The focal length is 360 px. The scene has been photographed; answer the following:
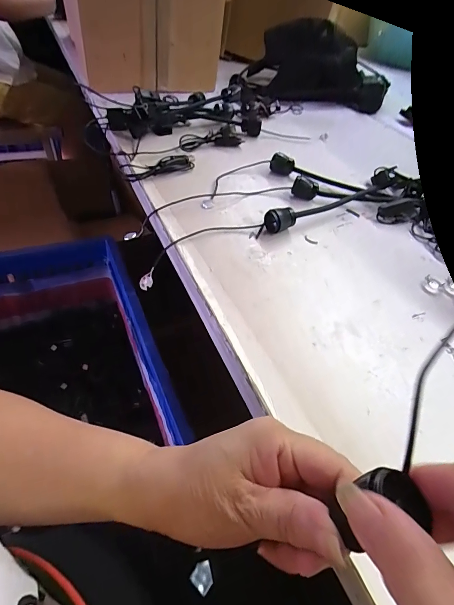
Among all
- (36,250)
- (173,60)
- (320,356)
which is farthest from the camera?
(36,250)

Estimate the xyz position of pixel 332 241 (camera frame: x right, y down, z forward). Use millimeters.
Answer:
(129, -75, 439)

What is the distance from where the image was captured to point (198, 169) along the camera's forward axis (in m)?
0.530

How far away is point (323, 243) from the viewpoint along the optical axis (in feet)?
1.417

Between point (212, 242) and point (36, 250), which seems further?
point (36, 250)

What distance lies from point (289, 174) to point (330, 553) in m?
0.498

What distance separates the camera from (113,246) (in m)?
0.962

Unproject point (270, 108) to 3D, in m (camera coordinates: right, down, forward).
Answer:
(0.085, -0.379, 0.704)

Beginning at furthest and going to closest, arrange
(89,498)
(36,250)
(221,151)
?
1. (36,250)
2. (221,151)
3. (89,498)

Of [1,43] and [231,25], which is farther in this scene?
[1,43]

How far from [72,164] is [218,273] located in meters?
1.100

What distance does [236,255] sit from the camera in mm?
398

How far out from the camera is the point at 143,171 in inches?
19.32

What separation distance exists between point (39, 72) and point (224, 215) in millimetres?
1392

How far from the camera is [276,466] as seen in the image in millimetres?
175

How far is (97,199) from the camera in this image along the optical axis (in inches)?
51.58

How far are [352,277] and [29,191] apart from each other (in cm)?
135.0

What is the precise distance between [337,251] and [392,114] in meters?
0.580

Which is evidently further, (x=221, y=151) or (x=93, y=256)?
(x=93, y=256)

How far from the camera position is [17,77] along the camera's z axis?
1.248 metres

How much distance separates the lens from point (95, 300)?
0.991 metres

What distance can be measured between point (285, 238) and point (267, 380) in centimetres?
20.2

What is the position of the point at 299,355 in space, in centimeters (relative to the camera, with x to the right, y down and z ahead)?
(6.3, 4.6, 31.3)
